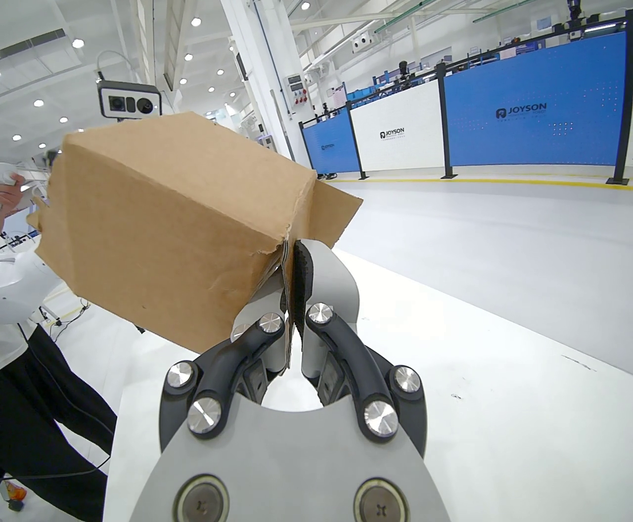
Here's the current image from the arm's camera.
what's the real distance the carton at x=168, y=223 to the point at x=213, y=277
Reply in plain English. Roughly 2.8cm.
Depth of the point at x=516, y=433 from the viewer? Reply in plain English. Looks like 21.7cm.
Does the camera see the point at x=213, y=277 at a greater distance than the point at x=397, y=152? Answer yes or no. no
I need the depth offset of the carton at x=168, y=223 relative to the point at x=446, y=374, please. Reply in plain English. Estimated -19.8cm.
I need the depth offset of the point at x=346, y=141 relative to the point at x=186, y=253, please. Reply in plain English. 361.3cm behind.
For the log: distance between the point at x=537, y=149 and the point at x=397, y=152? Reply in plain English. Close to 153.9cm.
